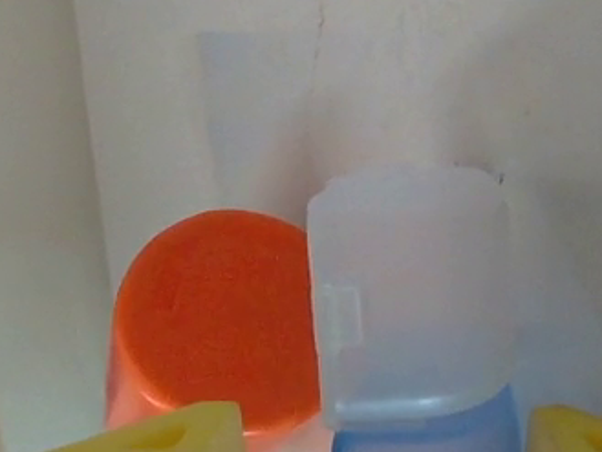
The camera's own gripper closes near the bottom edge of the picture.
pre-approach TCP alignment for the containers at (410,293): right by 0.3 centimetres, up by 1.7 centimetres
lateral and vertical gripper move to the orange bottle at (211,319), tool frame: left by 3.6 centimetres, down by 2.0 centimetres
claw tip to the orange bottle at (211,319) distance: 6.6 centimetres
